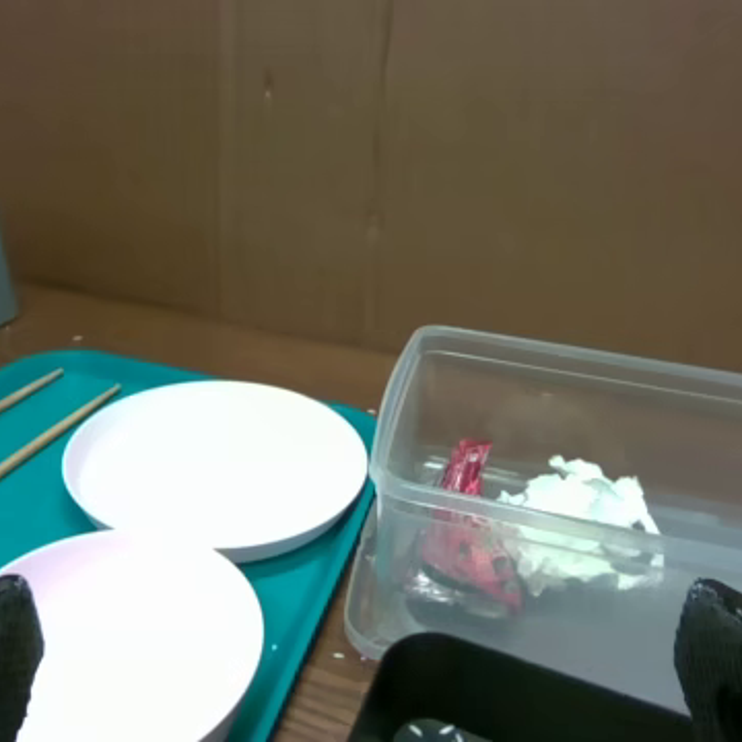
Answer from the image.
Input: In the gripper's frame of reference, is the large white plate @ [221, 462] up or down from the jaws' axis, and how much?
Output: 16.6 cm down.
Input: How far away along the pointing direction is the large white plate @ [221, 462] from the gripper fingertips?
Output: 29.9 cm forward.
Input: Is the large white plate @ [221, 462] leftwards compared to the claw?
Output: yes
